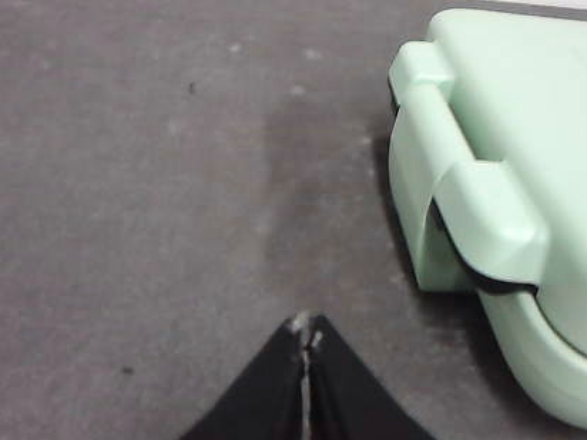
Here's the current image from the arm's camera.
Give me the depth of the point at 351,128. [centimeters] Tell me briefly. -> It's roughly 42.7 cm from the lens.
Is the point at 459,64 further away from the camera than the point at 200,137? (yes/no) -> no
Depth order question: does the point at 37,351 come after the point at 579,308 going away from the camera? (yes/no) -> yes
